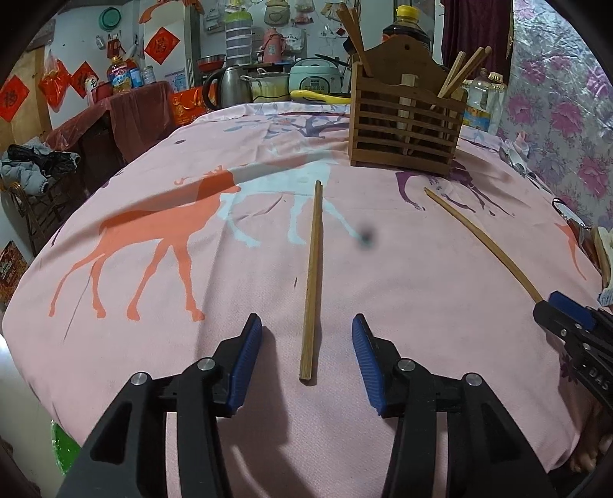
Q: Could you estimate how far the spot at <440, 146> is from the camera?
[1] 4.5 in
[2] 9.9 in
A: [2] 9.9 in
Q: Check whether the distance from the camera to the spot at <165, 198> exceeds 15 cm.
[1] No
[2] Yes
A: [2] Yes
